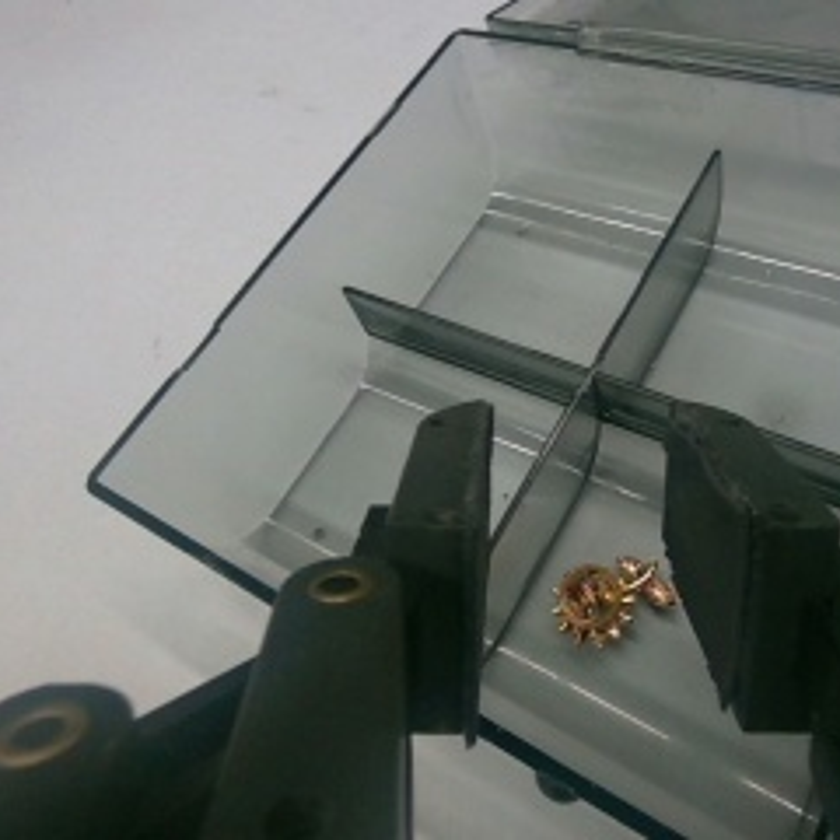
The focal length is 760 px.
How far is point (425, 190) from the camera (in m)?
0.17
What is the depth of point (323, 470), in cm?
16.9
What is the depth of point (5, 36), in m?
0.32
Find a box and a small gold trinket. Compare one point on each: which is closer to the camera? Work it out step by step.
Box: at (299, 421), depth: about 16.4 cm
Small gold trinket: at (610, 596), depth: about 13.6 cm
Depths: 13.6 < 16.4
Answer: small gold trinket
